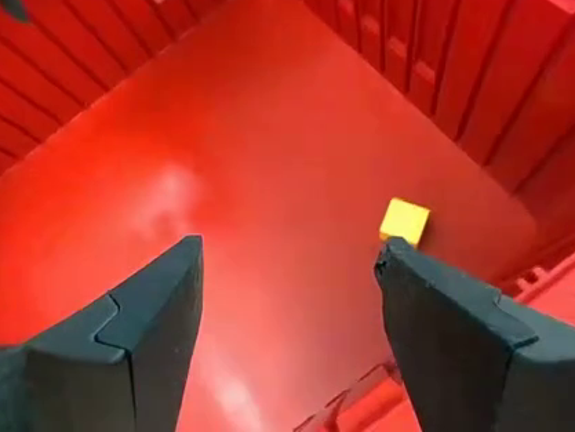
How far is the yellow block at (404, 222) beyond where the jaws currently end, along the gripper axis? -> 6.3 in
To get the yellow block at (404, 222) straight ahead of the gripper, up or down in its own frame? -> down
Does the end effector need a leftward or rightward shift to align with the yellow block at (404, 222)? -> right
